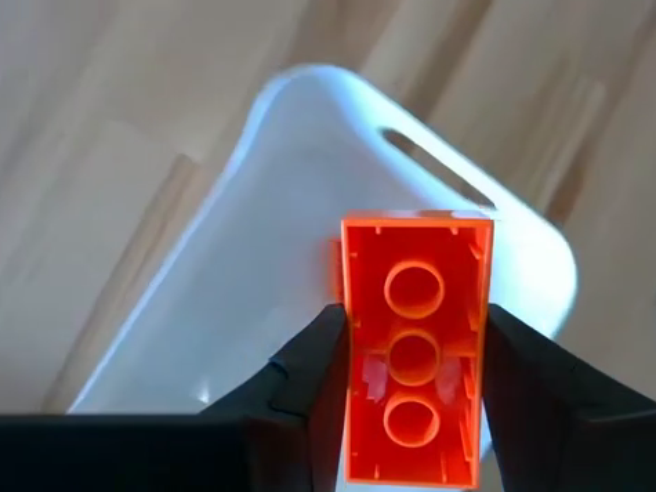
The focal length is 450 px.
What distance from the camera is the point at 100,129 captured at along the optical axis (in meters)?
0.21

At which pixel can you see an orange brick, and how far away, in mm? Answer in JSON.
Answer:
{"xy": [413, 348], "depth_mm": 97}

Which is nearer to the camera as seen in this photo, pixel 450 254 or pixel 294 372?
pixel 294 372

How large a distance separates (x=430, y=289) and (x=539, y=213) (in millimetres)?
185

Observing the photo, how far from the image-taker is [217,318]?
22.2 centimetres

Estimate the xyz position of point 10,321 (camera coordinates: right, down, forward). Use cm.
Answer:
(-13.8, 3.3, 20.9)

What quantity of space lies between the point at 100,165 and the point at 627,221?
29.0 cm

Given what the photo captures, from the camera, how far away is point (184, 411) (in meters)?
0.22

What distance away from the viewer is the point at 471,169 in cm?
15.9

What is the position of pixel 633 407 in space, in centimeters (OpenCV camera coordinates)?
(4.2, 2.2, 5.7)

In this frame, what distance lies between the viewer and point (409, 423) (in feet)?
0.32

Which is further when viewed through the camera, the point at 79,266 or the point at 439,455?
the point at 79,266

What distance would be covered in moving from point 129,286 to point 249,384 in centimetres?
16.6

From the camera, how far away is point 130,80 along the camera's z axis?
208 millimetres

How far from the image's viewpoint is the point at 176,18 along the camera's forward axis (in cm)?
20.9

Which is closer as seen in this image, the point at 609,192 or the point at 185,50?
the point at 185,50

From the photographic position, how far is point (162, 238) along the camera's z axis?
21.6 cm

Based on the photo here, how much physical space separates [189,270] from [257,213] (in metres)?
0.04
